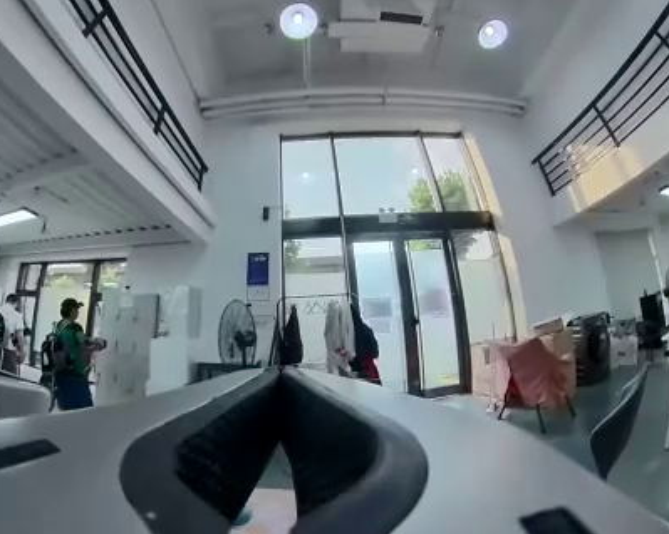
Question: Give a pixel on a small blue rectangular sign, and its distance along the optical axis in centimetres.
Answer: [259, 268], 351cm

Question: The white wall at [233, 184] or the spot at [155, 272], farther from camera?
Answer: the white wall at [233, 184]

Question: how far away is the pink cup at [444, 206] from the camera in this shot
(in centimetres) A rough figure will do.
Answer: no pink cup in view

Question: So how far away from us is the spot at [408, 332] in this picture, in centimetres? A rough figure will do.
Answer: 384cm

